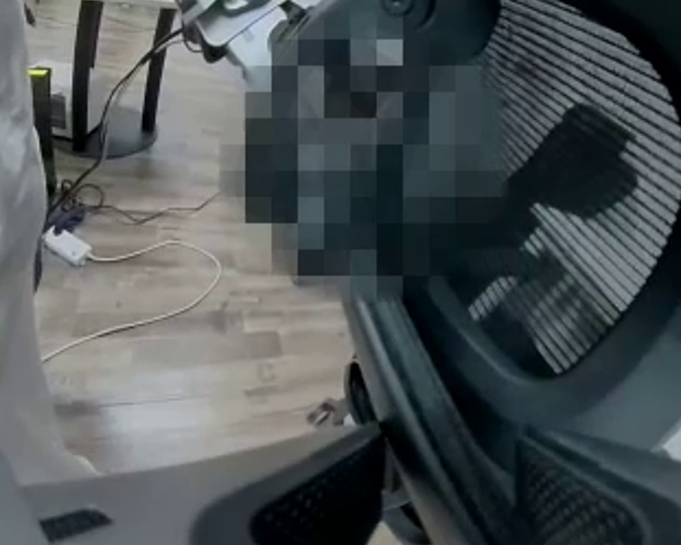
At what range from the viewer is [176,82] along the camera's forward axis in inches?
87.48

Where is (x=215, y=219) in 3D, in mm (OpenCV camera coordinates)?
(-553, -224, 1484)

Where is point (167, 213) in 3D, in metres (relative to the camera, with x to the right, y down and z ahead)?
(-0.738, -0.238, 1.401)

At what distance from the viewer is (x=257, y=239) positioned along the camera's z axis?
1493 mm

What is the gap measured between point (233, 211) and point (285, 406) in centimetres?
92.5

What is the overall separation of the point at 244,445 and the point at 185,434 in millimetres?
163

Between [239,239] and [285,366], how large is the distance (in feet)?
2.00

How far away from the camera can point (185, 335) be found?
3.534ft

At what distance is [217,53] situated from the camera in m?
0.24

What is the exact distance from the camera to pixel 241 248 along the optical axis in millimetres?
1425

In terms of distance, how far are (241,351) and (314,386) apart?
26.2 centimetres

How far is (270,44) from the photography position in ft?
0.76

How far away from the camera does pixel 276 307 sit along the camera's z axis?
4.215 ft

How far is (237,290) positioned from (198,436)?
54.3cm

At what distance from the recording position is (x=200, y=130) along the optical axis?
6.298 ft

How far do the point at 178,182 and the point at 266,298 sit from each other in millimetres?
753

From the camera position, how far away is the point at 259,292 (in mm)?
1305

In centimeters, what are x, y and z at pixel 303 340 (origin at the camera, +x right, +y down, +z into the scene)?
(-13.8, 24.4, 122.2)
